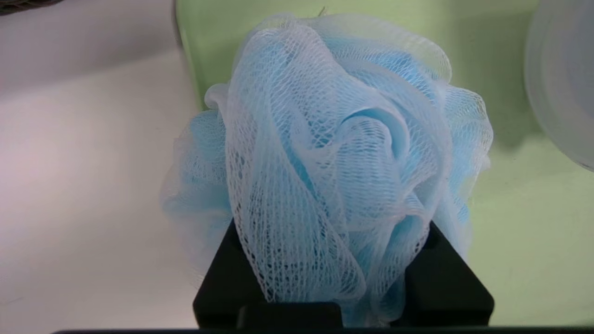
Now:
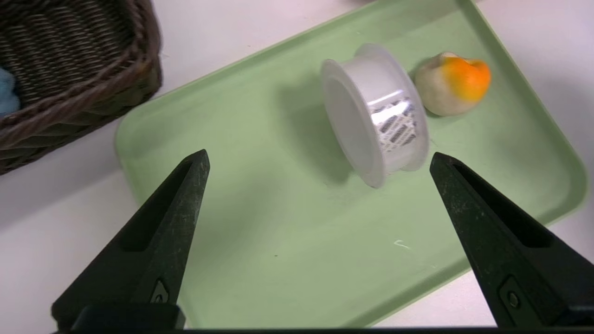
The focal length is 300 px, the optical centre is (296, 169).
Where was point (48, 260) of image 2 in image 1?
[58, 157]
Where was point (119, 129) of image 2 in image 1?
out of view
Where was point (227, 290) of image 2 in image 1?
hidden
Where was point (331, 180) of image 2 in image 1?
[498, 141]
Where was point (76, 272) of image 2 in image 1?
[96, 185]
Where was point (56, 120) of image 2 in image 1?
out of view
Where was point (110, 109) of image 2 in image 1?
out of view
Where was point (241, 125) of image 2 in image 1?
[379, 17]
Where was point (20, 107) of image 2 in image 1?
out of view
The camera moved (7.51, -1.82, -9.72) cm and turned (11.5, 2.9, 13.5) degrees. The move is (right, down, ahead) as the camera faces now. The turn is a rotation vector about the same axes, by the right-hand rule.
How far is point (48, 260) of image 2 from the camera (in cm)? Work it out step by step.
Same point in image 1: (58, 157)
Lens distortion: small
Corrected for the turn = (58, 157) rotated by (-11.5, -2.9, -13.5) degrees = (35, 281)
Parallax in y = 281 − 260 = 21 px
Pixels from centre = 281 − 169 = 112 px
Depth = (focal length × move down − pixels from centre × move ahead) ÷ parallax = (300 × (-1.82) − 112 × (-9.72)) ÷ 21 = (-546 − (-1088.64)) ÷ 21 = 542.64 ÷ 21 = 25.8 cm
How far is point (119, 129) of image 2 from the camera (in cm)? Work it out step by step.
Same point in image 1: out of view, so can't triangulate
Estimated depth ≈ 27.9 cm
